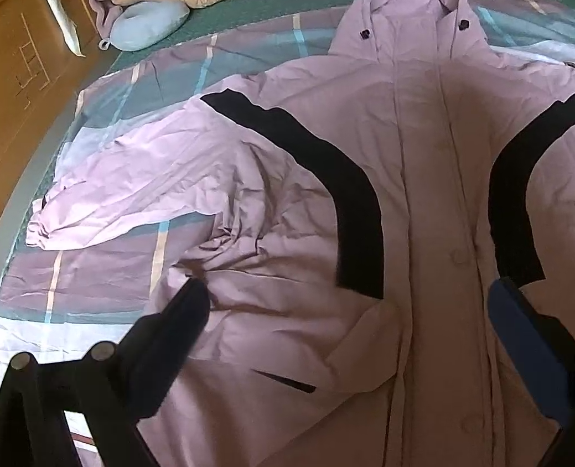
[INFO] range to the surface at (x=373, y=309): 0.266 m
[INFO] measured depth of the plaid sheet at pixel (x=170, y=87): 0.613 m
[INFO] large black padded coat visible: no
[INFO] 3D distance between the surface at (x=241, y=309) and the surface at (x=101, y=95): 0.692 m
